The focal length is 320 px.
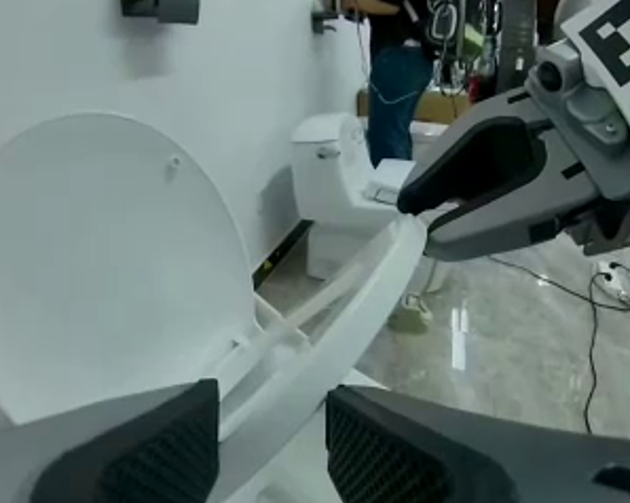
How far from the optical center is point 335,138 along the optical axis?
1.038 metres

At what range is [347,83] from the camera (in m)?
2.042

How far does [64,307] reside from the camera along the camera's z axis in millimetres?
285

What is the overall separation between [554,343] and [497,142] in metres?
1.222

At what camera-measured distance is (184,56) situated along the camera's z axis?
72.3 cm

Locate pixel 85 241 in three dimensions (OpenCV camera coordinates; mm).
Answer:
(-254, -8, 302)

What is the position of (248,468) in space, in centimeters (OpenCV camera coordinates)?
(-2.0, 7.0, 9.1)

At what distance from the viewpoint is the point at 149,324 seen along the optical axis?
380 millimetres

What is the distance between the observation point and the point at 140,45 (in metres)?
0.587

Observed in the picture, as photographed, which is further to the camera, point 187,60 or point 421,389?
point 421,389

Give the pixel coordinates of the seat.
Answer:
(337, 318)

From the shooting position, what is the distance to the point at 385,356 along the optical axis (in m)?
1.068

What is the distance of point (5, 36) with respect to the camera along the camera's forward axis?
0.319 metres

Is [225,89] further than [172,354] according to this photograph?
Yes

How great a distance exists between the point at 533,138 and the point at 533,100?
3.3cm

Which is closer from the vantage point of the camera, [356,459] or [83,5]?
[356,459]

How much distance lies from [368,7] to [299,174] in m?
0.874

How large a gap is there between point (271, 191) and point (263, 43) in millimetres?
599

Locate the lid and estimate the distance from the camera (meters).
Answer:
[94, 263], 0.314 meters
